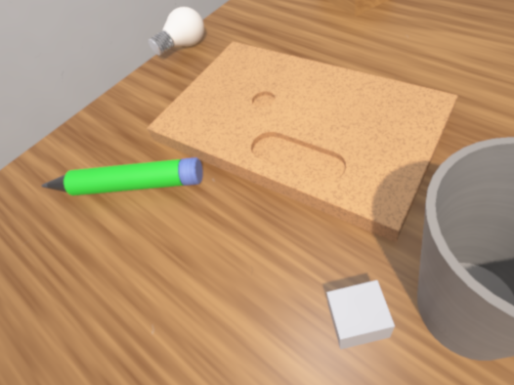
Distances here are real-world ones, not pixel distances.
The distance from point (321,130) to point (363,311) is 12.2 cm.
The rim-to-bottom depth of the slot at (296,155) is 0.5 cm.
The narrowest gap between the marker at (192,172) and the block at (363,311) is 11.4 cm.
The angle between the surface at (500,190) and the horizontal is 83 degrees.
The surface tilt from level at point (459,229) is 83 degrees.
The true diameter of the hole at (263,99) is 1.8 cm.
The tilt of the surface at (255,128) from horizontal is 0 degrees.
